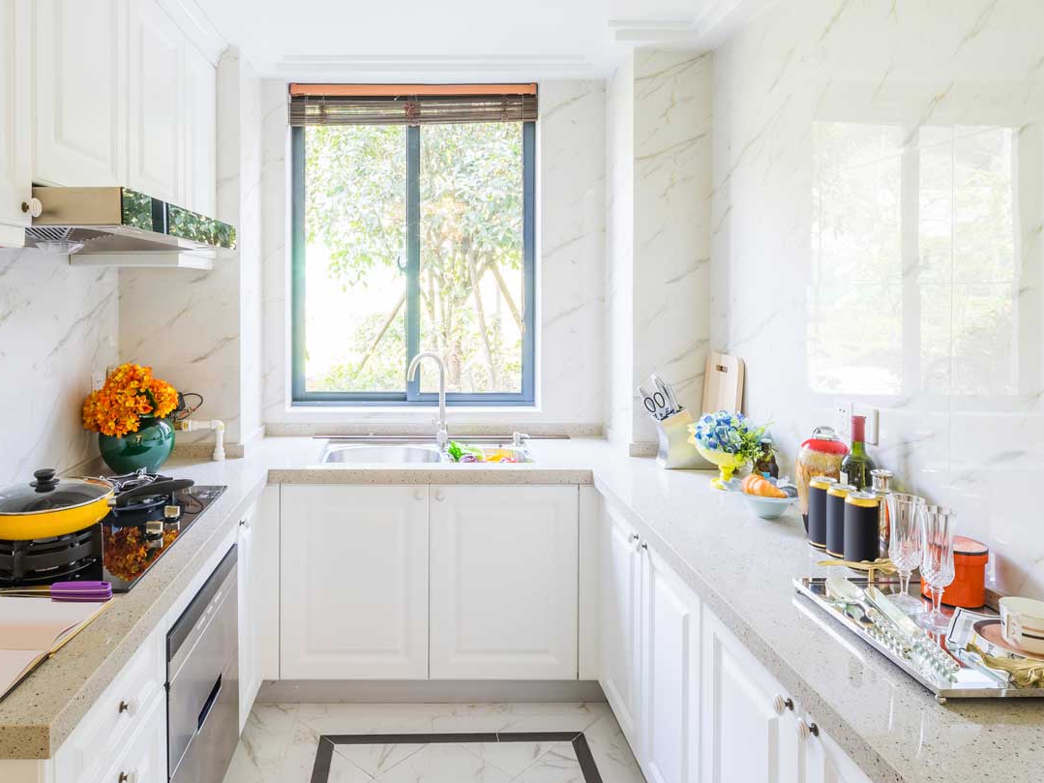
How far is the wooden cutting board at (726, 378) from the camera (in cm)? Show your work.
Edges: (723, 353), (723, 410)
Actual size ≈ 20.4 cm
Size in pixels = 410 − 353 = 57 px
Focal length ≈ 810 px
Depth = focal length × actual size ÷ size in pixels = 810 × 20.4 ÷ 57 = 289.9 cm
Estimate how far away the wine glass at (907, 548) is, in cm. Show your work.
Edges: (905, 493), (905, 593)
Actual size ≈ 18.4 cm
Size in pixels = 593 − 493 = 100 px
Depth = focal length × actual size ÷ size in pixels = 810 × 18.4 ÷ 100 = 149.0 cm
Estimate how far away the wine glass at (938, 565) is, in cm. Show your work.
Edges: (937, 505), (936, 612)
Actual size ≈ 19.0 cm
Size in pixels = √((937 − 936)² + (612 − 505)²) = 107 px
Depth = focal length × actual size ÷ size in pixels = 810 × 19.0 ÷ 107 = 143.8 cm
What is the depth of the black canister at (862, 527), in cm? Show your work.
Edges: (862, 491), (862, 562)
Actual size ≈ 14.9 cm
Size in pixels = 562 − 491 = 71 px
Depth = focal length × actual size ÷ size in pixels = 810 × 14.9 ÷ 71 = 170.0 cm
